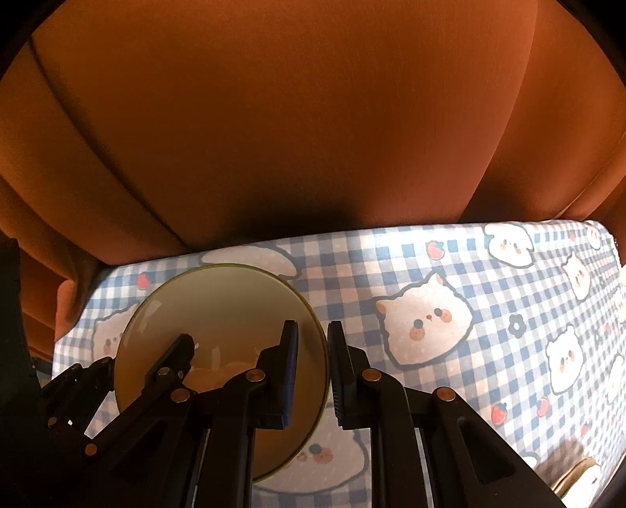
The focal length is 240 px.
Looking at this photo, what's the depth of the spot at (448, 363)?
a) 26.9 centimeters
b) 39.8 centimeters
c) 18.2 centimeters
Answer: c)
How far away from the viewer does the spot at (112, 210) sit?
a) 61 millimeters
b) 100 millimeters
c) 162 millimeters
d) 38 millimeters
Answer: c)
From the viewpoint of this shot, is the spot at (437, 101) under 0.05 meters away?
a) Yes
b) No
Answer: b)
